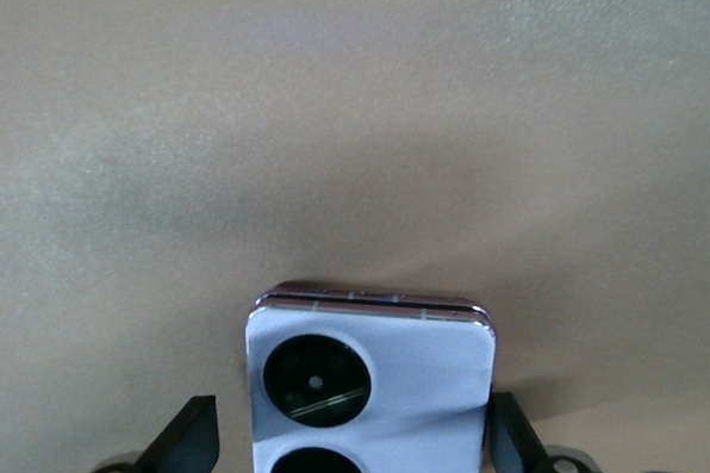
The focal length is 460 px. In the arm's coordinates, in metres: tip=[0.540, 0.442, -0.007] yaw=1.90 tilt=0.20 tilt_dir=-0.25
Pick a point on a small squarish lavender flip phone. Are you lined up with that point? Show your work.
Small squarish lavender flip phone: pixel (372, 412)
Spot straight below the gripper: (353, 402)
Offset right in the image ≈ 0.009 m
Offset up in the image ≈ 0.012 m, after correcting for the viewing angle (in raw pixels, the point is below the landing spot)
Image right, in the arm's axes = (cos(yaw), sin(yaw)) = (cos(1.90), sin(1.90)) = (-0.323, 0.946)
Image up, in the arm's axes = (-sin(yaw), cos(yaw)) = (-0.946, -0.323)
Move = offset right · image right + offset up · image up = 0.009 · (-0.323, 0.946) + 0.012 · (-0.946, -0.323) = (-0.014, 0.005) m
Goal = tip + move = (0.540, 0.442) + (-0.014, 0.005) = (0.526, 0.447) m
Distance to move = √((-0.014)² + 0.005²) = 0.015 m
Lined up (within 0.02 m)? 0.015 < 0.02, so yes
